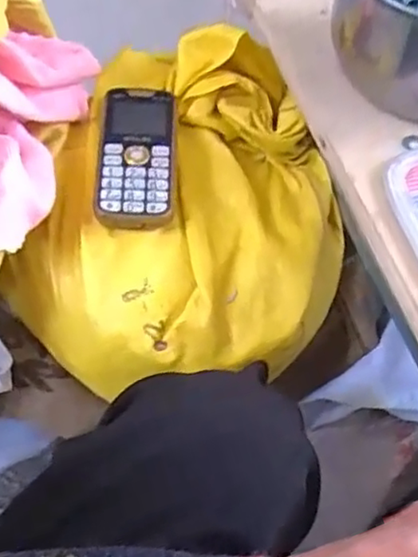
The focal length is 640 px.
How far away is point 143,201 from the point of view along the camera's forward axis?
1.560 feet

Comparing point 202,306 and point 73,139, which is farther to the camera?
point 73,139

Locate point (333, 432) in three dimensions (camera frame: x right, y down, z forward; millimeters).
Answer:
(119, 148, 599)

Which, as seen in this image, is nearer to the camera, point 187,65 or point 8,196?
point 8,196

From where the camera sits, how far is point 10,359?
0.517m

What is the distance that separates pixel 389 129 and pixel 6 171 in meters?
0.271

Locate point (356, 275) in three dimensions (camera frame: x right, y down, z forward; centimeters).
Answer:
(13.2, -0.2, 56.8)

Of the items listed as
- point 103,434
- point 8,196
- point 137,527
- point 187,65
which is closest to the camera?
point 137,527

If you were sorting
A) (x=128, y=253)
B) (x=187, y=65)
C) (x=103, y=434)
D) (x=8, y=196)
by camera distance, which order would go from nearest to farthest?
(x=103, y=434), (x=8, y=196), (x=128, y=253), (x=187, y=65)

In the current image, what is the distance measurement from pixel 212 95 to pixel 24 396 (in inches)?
11.76

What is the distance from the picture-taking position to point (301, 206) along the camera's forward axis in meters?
0.525

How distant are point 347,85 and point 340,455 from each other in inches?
12.99

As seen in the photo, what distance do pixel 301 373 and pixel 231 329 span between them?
0.496 feet

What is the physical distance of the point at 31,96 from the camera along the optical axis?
0.515 m

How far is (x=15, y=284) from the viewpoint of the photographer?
1.671ft

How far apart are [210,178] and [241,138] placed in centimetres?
6.8

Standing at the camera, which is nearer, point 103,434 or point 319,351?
point 103,434

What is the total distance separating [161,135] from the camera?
500 mm

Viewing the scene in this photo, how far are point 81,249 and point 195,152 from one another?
0.123 metres

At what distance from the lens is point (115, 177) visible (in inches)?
19.02

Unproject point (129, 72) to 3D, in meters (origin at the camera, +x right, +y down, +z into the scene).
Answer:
(-0.067, -0.175, 0.562)

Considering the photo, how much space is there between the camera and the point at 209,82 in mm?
539

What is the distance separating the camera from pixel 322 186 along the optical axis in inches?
21.26
